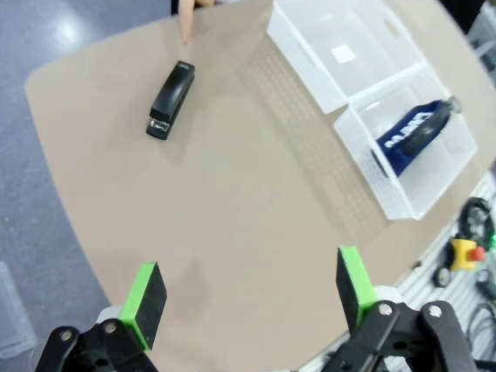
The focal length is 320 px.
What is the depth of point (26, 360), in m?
1.019
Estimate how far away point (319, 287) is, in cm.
43.9
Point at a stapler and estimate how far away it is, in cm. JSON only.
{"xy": [173, 99], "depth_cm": 41.1}
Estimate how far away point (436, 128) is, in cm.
45.6
